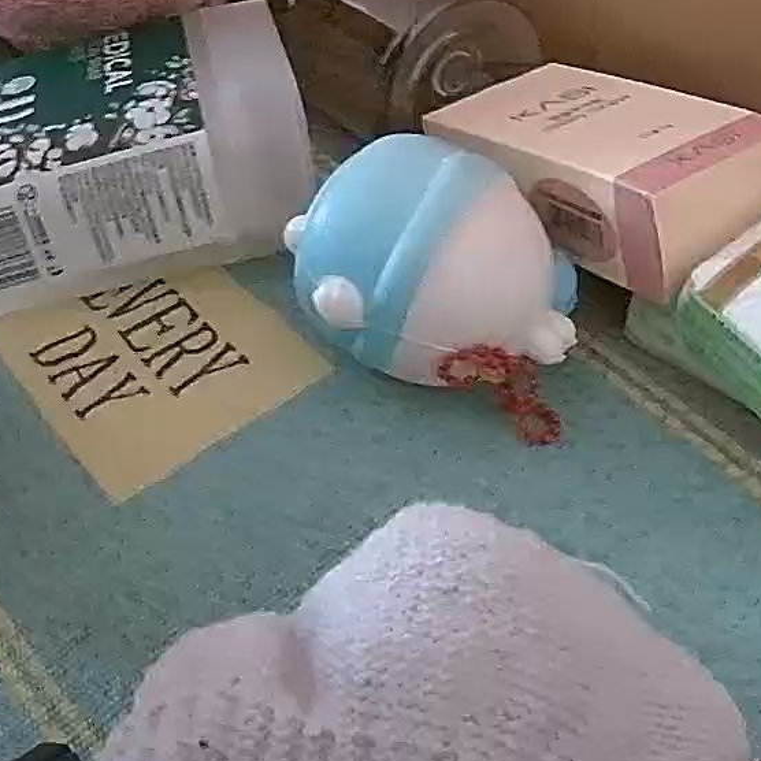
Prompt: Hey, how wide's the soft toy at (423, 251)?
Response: About 4 cm across.

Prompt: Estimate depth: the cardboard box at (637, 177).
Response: The cardboard box at (637, 177) sits about 17 cm away.

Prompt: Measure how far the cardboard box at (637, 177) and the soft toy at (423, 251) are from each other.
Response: approx 4 cm

